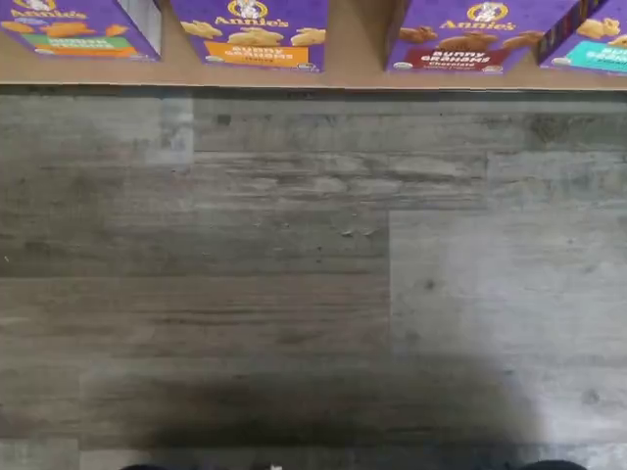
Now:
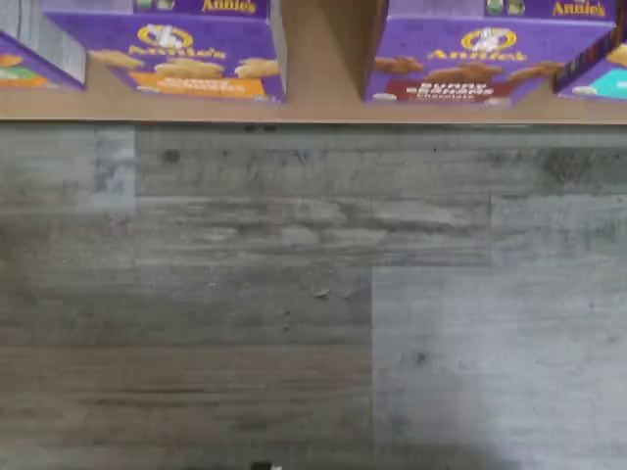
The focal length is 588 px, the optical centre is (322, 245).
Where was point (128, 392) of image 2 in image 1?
[189, 313]
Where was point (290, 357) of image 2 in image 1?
[322, 285]
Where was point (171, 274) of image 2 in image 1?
[224, 216]
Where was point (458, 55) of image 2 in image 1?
[464, 25]
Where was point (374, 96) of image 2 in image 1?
[395, 65]
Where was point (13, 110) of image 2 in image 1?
[102, 76]
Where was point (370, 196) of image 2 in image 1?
[388, 152]
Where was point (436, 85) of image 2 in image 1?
[445, 53]
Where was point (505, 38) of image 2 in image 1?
[499, 11]
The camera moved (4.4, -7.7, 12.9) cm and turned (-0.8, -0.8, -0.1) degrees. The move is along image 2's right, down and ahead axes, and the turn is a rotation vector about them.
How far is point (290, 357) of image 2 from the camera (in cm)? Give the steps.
Same point in image 1: (322, 285)
Lens distortion: small
With the camera's turn undone = (322, 285) rotated by (0.8, 0.8, 0.1) degrees = (330, 277)
Parallax in y = 277 − 357 = -80 px
Pixels from centre = 277 − 245 = 32 px
Depth = (focal length × move down − pixels from centre × move ahead) ÷ parallax = (588 × (-7.7) − 32 × 12.9) ÷ (-80) = (-4527.6 − 412.8) ÷ (-80) = -4940.4 ÷ (-80) = 61.8 cm
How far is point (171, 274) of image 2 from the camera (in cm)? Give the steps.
Same point in image 1: (224, 216)
Lens distortion: small
With the camera's turn undone = (224, 216) rotated by (0.8, 0.8, 0.1) degrees = (232, 208)
Parallax in y = 208 − 274 = -66 px
Pixels from centre = 208 − 245 = -37 px
Depth = (focal length × move down − pixels from centre × move ahead) ÷ parallax = (588 × (-7.7) − (-37) × 12.9) ÷ (-66) = (-4527.6 − (-477.3)) ÷ (-66) = -4050.3 ÷ (-66) = 61.4 cm
